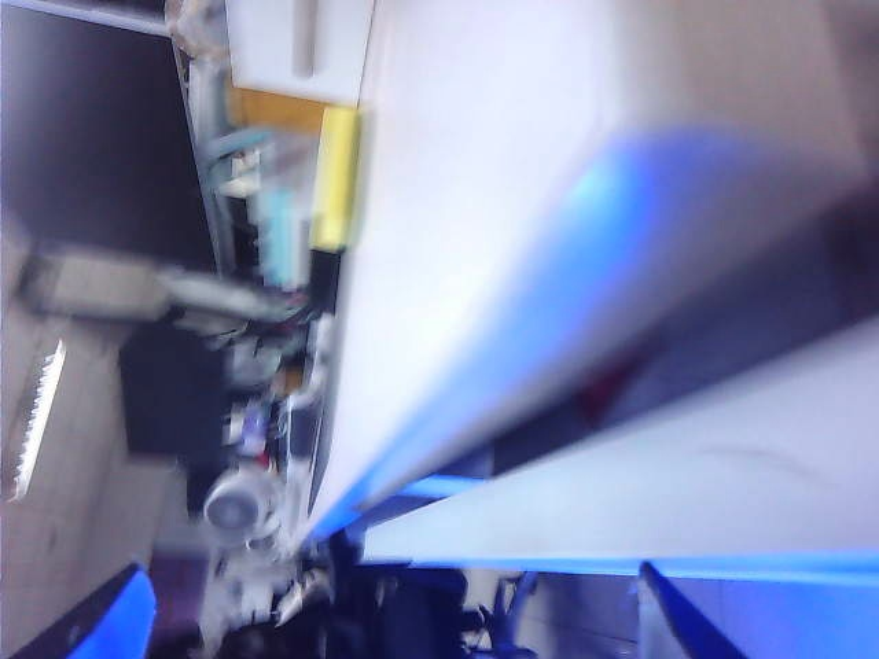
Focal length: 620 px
<question>Where's the sponge at pixel column 337, row 175 relative to the claw, left or right?</question>
<answer>left</answer>
<question>How far does the camera sit from the sponge at pixel column 337, row 175?</question>
<answer>50.7 cm</answer>
